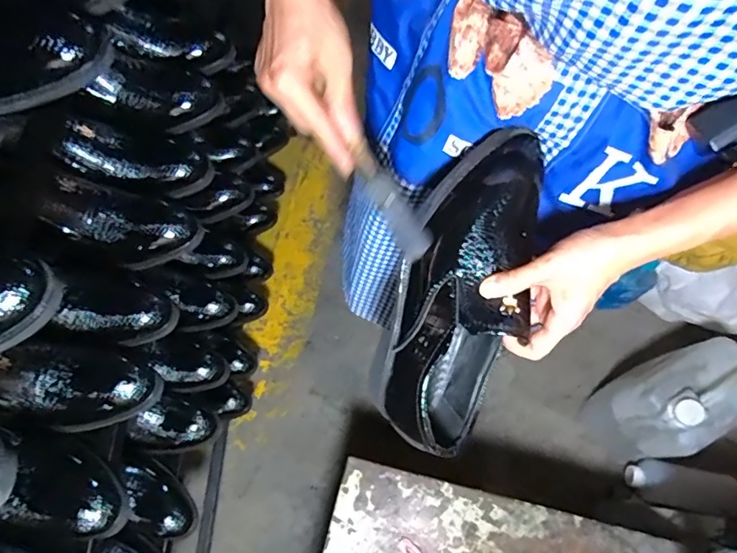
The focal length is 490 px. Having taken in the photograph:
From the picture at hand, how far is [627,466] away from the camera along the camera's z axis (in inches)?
40.51

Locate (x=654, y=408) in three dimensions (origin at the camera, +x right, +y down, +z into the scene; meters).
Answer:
(0.517, 0.242, 0.855)

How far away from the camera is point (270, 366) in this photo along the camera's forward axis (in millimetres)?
1168

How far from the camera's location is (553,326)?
1.226 feet

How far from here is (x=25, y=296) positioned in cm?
32.9

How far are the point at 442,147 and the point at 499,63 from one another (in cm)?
8.7

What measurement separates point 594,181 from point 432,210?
0.133m

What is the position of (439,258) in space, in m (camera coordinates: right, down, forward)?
(0.060, -0.014, 0.411)

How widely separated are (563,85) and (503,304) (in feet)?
0.533

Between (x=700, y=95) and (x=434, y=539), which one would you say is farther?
(x=434, y=539)

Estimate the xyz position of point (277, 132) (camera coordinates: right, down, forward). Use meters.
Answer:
(-0.231, -0.356, 1.269)

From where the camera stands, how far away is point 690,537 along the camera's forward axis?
0.711 meters

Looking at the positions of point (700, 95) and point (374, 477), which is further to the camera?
point (374, 477)

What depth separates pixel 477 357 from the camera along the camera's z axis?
42.7 centimetres

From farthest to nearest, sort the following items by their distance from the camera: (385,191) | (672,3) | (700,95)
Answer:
(385,191)
(700,95)
(672,3)

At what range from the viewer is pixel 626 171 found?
0.380 metres

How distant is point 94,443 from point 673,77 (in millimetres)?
655

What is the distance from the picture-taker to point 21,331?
33.2 centimetres

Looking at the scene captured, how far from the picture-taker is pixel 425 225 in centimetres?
40.7

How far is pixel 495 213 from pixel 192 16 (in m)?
0.676

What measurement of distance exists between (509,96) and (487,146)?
42 millimetres

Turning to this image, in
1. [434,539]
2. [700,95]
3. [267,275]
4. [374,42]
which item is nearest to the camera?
[700,95]

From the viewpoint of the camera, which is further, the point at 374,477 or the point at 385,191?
the point at 374,477
